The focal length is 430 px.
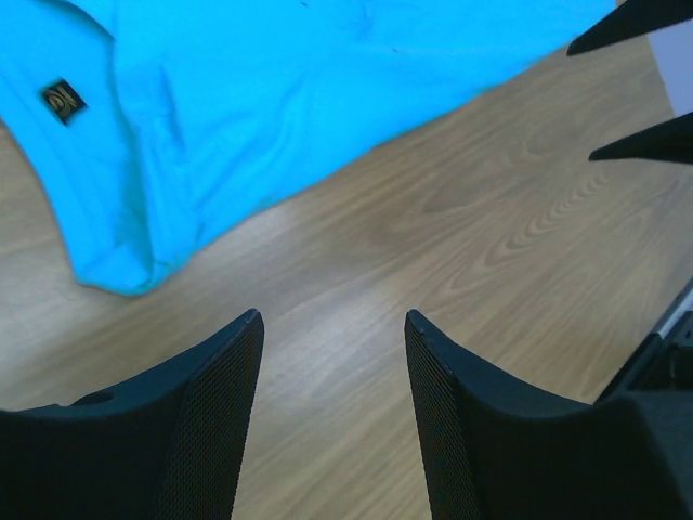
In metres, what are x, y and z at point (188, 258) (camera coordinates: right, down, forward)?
(-0.084, -0.004, 0.223)

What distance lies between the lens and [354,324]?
29.2 cm

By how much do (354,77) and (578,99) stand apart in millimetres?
316

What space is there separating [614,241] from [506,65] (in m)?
0.237

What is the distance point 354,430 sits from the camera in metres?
0.282

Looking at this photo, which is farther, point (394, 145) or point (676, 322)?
point (676, 322)

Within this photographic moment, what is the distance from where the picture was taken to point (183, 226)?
0.217 m

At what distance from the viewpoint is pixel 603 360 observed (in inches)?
17.39

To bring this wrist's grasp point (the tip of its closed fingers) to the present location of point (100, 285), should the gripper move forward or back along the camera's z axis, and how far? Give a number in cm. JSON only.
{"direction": "forward", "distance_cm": 5.7}

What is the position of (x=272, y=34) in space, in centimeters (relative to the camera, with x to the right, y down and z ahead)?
(-5.1, -15.2, 27.7)

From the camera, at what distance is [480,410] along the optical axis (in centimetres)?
6.4

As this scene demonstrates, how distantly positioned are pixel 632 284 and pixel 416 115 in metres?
0.348

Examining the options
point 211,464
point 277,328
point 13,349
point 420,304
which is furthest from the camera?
point 420,304

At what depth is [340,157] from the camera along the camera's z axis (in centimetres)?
29.2

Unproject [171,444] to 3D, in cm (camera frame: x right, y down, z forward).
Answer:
(-3.1, 3.1, 7.3)

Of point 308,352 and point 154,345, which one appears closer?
point 154,345

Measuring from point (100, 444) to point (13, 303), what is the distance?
19.3 cm

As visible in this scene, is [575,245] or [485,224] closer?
[485,224]

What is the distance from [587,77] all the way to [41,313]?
1.889 ft

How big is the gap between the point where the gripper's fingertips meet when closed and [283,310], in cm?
12.3

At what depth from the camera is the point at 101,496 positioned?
0.189 feet

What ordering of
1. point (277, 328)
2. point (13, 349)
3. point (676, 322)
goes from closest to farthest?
point (13, 349) → point (277, 328) → point (676, 322)

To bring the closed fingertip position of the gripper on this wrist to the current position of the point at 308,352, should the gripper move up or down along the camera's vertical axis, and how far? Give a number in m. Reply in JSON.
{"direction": "down", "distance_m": 0.037}

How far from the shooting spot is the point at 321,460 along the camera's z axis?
0.267 meters

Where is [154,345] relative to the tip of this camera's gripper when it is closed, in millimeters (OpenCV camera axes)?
(-98, 24, 77)

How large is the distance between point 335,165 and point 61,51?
0.163 m

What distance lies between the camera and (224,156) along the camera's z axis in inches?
9.35
